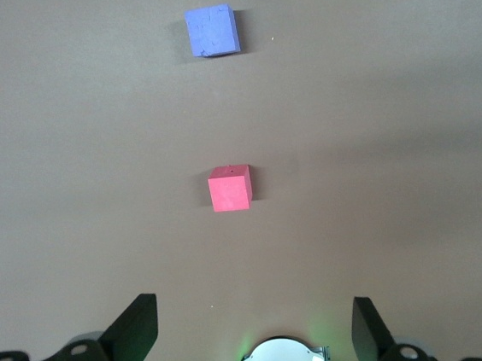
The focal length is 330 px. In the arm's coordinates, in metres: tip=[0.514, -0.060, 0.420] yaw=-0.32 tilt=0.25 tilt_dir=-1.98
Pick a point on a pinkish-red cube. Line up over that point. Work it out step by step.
Pinkish-red cube: pixel (231, 189)
Spot straight below the gripper: (275, 144)
Offset right in the image ≈ -0.071 m
Offset up in the image ≈ -0.059 m
Image right, in the arm's axes = (cos(yaw), sin(yaw)) = (cos(-0.32), sin(-0.32)) = (0.949, -0.315)
Image up, in the arm's axes = (-sin(yaw), cos(yaw)) = (0.315, 0.949)
Move = offset right * image right + offset up * image up = -0.071 * (0.949, -0.315) + (-0.059) * (0.315, 0.949) = (-0.086, -0.034) m
Goal = tip + move = (0.514, -0.060) + (-0.086, -0.034) = (0.428, -0.094) m
Distance to move = sqrt((-0.086)^2 + (-0.034)^2) = 0.092 m
Lined up before moving (within 0.02 m)? 0.092 >= 0.02, so no
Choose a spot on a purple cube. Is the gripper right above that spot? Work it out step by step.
Purple cube: pixel (212, 31)
Spot straight below the gripper: (275, 144)
Offset right in the image ≈ -0.083 m
Offset up in the image ≈ 0.173 m
Image right, in the arm's axes = (cos(yaw), sin(yaw)) = (cos(-0.32), sin(-0.32)) = (0.949, -0.315)
Image up, in the arm's axes = (-sin(yaw), cos(yaw)) = (0.315, 0.949)
Move = offset right * image right + offset up * image up = -0.083 * (0.949, -0.315) + 0.173 * (0.315, 0.949) = (-0.024, 0.190) m
Goal = tip + move = (0.514, -0.060) + (-0.024, 0.190) = (0.490, 0.130) m
Distance to move = sqrt((-0.024)^2 + 0.190^2) = 0.192 m
Lined up (within 0.02 m)? 0.192 >= 0.02, so no
